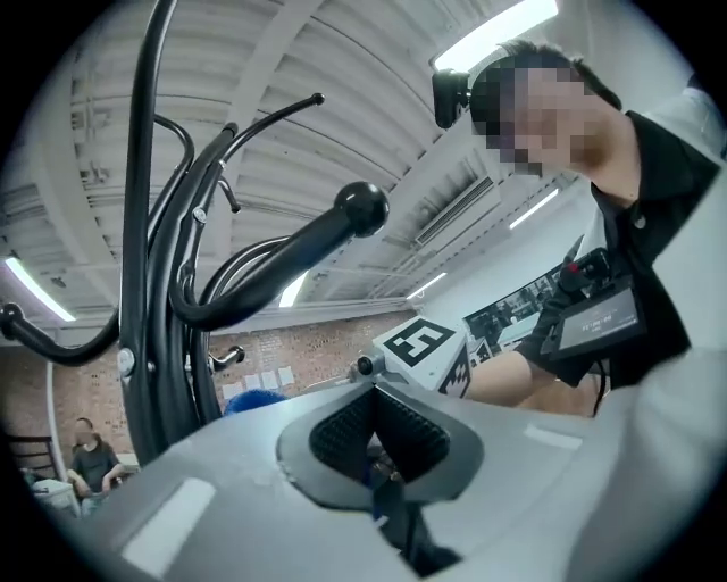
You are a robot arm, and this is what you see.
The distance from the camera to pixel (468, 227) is 8.8ft.
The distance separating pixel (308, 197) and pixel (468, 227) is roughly 8.6ft.
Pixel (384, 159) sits 4.8ft from the camera.
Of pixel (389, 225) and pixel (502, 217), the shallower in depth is pixel (389, 225).
